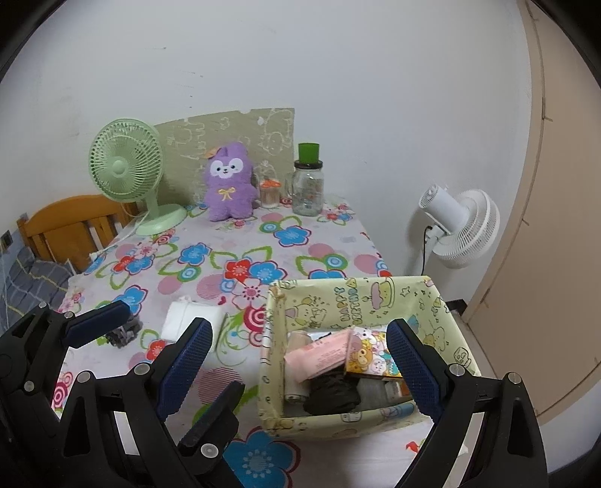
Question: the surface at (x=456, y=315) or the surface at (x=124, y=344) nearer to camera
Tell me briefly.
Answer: The surface at (x=124, y=344), by the look of it.

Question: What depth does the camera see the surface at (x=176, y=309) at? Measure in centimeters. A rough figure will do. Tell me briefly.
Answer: 30 centimeters.

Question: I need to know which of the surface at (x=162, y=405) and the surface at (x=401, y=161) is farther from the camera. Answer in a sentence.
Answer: That would be the surface at (x=401, y=161).

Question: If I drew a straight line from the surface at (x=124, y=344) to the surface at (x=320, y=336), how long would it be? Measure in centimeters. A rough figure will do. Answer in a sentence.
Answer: That's roughly 30 centimeters.

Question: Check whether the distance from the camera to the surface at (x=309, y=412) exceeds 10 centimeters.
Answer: Yes.

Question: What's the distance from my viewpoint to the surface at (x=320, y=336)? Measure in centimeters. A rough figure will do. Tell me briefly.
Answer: 28 centimeters, roughly.

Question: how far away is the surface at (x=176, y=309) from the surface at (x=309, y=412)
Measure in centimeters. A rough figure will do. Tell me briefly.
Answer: About 23 centimeters apart.

